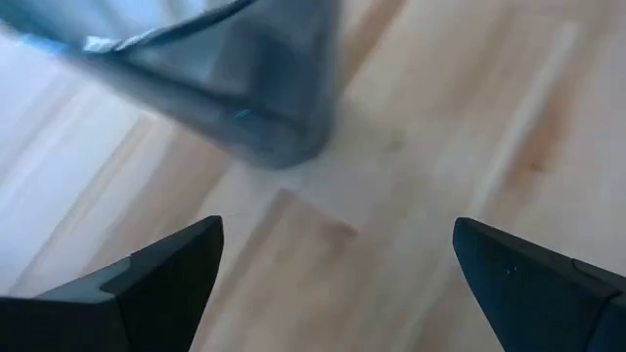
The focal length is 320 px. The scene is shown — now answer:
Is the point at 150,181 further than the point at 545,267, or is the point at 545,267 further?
the point at 150,181

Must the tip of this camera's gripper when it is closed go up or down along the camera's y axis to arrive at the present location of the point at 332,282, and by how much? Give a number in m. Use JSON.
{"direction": "down", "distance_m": 0.029}

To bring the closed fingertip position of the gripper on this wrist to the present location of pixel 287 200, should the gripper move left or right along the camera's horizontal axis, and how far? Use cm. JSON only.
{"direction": "left", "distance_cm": 2.4}

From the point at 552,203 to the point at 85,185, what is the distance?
23.9 cm

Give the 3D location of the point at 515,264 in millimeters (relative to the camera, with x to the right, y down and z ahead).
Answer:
(50, 21, 78)

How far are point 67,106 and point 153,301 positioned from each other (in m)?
0.18

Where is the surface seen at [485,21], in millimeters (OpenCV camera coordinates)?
(93, -86, 170)

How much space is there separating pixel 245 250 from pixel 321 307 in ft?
0.15

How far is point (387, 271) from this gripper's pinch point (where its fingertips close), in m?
0.05

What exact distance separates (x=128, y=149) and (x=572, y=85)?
0.24 meters

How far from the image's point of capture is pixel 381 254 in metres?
0.15

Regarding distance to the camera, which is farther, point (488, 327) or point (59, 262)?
point (59, 262)

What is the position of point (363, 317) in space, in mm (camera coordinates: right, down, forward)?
(22, 62, 141)

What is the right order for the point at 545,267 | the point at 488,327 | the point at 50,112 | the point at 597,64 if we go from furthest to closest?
the point at 50,112, the point at 597,64, the point at 488,327, the point at 545,267

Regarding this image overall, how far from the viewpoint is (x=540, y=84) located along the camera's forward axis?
0.16 m

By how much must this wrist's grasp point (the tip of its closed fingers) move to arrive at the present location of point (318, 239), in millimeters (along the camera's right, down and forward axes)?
(-9, 10, 43)

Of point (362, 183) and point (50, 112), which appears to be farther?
point (50, 112)

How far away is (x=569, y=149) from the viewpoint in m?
0.15

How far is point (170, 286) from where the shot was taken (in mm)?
74

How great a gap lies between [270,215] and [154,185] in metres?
0.07

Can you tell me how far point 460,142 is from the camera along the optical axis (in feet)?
0.51

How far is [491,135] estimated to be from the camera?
15.4 centimetres

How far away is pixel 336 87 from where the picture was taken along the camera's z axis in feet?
0.56

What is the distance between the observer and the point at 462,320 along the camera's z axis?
0.14 m

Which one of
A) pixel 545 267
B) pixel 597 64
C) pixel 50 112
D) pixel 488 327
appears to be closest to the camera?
pixel 545 267

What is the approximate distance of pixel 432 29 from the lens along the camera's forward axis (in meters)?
0.17

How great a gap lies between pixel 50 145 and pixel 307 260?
169 millimetres
